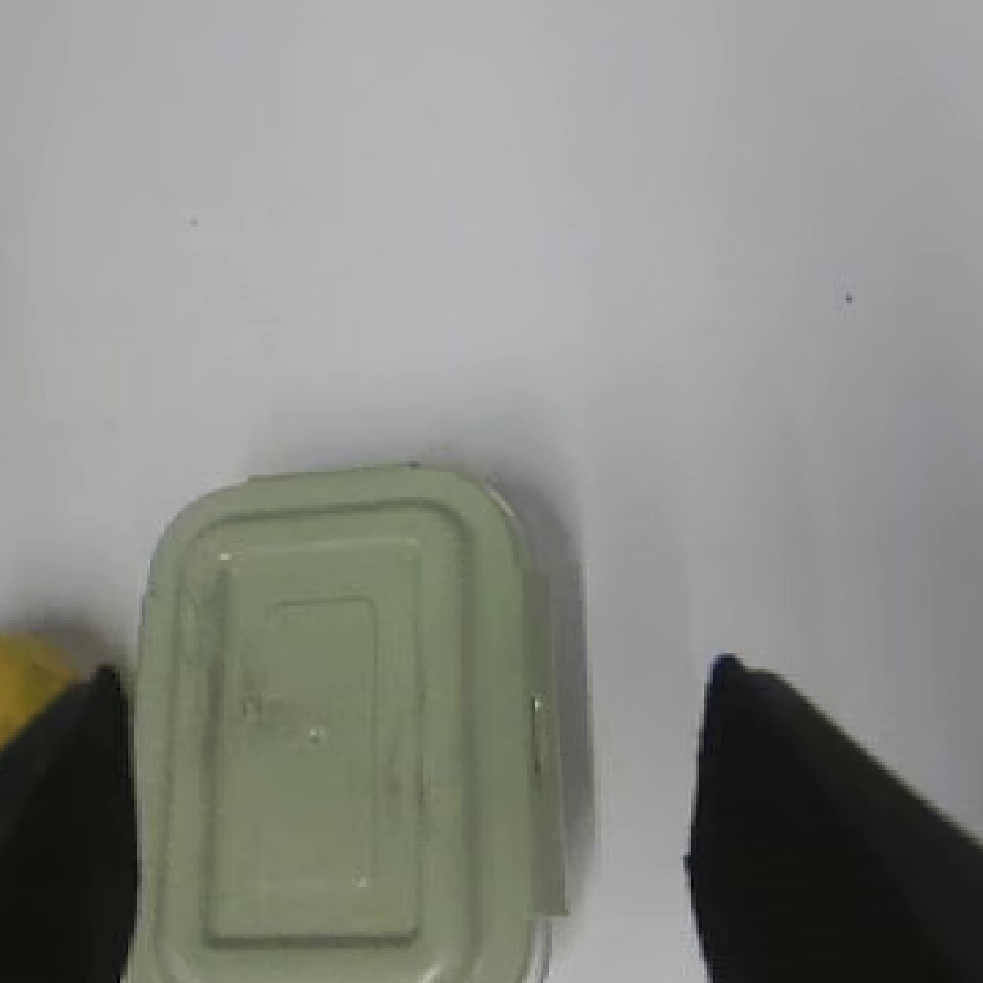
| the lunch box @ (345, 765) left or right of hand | left |
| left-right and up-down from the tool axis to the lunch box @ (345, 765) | 1.3 cm left, 11.9 cm down |
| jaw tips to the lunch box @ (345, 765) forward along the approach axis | 16.4 cm |
